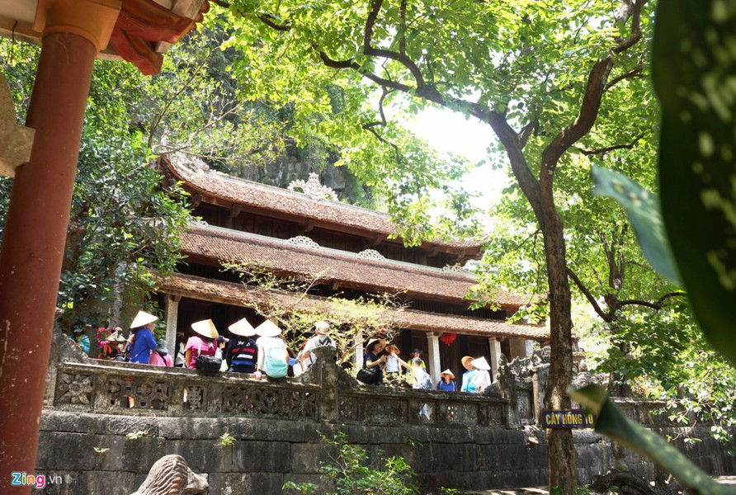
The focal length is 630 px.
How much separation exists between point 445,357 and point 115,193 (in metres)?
13.2

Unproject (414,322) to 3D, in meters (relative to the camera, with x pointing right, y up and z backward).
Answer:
(1.25, -2.01, -16.84)

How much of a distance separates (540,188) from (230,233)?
11.2 m

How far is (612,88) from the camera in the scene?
1088cm

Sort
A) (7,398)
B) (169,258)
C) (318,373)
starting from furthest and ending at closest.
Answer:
(169,258), (318,373), (7,398)

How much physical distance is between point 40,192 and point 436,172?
8.48 metres

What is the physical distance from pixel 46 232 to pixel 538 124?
7.22 m

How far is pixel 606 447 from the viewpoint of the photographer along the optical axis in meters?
11.9

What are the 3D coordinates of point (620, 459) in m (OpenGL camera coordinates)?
(4.23, -3.55, -10.51)

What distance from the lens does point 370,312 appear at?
13797 millimetres

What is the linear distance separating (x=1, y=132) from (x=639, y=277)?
14.3 metres

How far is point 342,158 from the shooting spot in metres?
11.7

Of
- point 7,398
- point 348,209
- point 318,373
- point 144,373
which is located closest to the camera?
point 7,398

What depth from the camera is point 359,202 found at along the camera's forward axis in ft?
115

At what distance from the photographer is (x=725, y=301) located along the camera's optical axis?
0.38m

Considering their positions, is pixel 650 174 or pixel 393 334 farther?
pixel 393 334

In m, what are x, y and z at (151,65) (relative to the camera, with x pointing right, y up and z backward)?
(-1.71, 1.44, -4.94)

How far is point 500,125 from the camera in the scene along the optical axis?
8.62 meters

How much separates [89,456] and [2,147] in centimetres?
384

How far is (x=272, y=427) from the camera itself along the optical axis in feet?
24.6

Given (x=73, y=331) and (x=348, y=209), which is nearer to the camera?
(x=73, y=331)

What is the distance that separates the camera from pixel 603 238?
1375cm

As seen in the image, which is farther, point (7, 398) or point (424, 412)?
point (424, 412)
